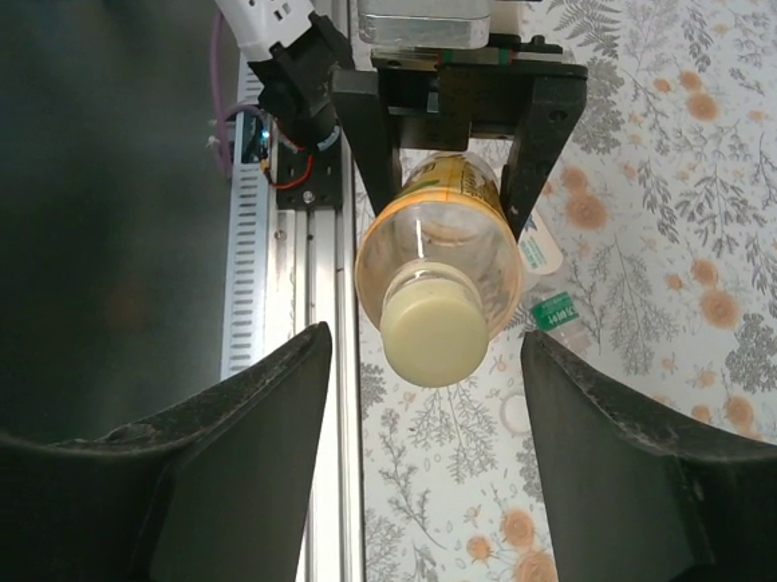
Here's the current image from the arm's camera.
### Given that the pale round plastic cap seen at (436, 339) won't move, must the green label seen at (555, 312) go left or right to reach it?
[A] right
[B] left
[B] left

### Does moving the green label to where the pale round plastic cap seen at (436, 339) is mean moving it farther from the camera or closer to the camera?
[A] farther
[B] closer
[B] closer

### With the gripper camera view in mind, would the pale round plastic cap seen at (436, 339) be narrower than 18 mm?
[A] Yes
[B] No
[B] No

